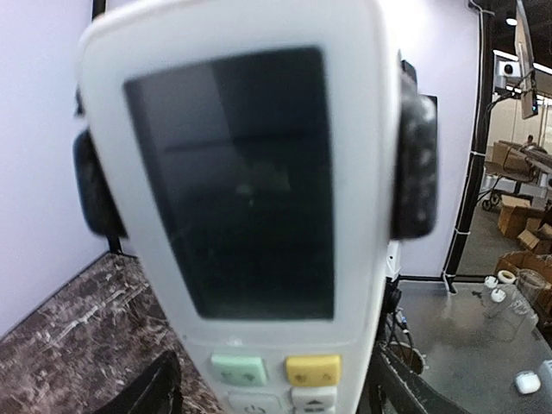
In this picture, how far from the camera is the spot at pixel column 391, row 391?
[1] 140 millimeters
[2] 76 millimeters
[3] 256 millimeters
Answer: [2] 76 millimeters
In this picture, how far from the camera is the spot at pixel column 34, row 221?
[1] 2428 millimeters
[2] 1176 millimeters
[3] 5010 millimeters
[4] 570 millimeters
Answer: [4] 570 millimeters
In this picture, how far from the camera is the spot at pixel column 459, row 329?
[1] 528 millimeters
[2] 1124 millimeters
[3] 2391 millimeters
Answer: [1] 528 millimeters
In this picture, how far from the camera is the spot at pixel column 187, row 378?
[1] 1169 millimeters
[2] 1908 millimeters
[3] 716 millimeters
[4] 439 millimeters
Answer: [4] 439 millimeters
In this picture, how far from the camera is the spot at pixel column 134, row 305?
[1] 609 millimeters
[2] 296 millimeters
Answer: [1] 609 millimeters
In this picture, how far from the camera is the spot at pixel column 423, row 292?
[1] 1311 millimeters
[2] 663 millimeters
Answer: [2] 663 millimeters
